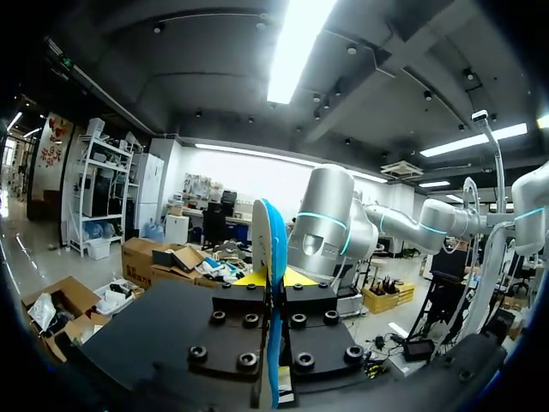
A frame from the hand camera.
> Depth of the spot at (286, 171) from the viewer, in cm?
roughly 518.8 cm
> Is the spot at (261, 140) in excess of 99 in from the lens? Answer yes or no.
yes
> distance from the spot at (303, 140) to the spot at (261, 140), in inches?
roughly 45.7 in
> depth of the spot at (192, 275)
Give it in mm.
roughly 1267 mm
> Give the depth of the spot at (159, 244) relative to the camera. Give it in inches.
roughly 64.1 in
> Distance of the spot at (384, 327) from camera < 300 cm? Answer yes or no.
yes
